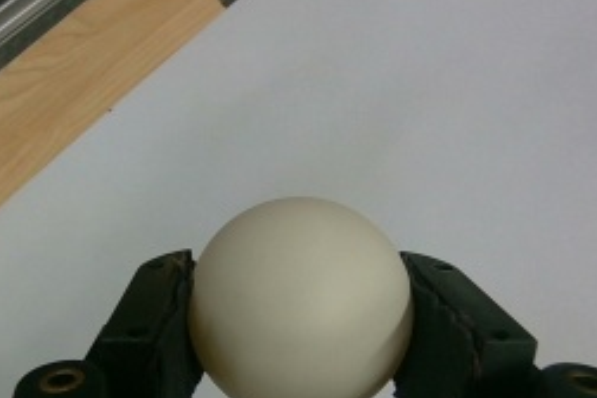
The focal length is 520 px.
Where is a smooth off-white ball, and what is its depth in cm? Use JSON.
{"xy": [299, 318], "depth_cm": 8.3}
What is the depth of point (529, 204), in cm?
32.8
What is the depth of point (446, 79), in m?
0.352
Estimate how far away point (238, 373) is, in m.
0.087
